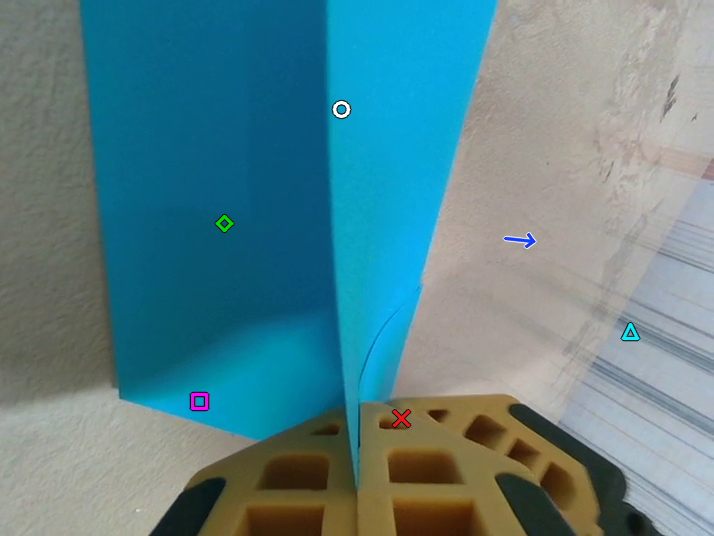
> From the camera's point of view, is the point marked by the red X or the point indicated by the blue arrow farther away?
The point indicated by the blue arrow.
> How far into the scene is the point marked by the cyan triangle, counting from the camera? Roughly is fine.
588 mm.
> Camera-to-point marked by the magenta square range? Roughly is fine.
99 mm.
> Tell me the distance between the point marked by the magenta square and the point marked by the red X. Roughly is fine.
47 mm.
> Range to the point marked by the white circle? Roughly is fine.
88 mm.
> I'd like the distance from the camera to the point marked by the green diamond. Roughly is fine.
80 mm.
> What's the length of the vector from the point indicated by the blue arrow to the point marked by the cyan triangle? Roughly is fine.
485 mm.
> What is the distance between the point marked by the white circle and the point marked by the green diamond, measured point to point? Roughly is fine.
33 mm.
